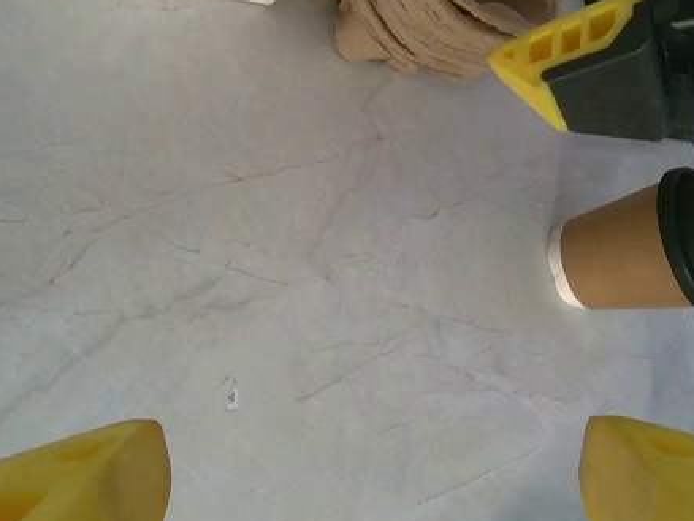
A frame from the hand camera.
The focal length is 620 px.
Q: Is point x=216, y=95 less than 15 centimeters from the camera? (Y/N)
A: N
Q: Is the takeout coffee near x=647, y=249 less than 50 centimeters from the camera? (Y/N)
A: Y
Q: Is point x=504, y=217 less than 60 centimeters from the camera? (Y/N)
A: Y
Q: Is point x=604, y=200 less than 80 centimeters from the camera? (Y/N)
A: Y
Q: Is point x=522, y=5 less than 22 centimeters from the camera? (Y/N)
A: N
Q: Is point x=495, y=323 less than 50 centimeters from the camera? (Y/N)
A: Y
